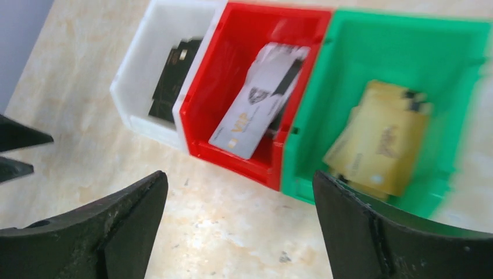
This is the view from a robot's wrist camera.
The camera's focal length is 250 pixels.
(1) Is the green bin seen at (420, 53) found on the right side of the jaws from the camera's view?
[A] No
[B] Yes
Solution: [B]
(2) How far does the arm still need to advance before the fingertips are even with the green bin?
[A] 8.6 cm
[B] 6.1 cm
[C] 12.2 cm
Solution: [C]
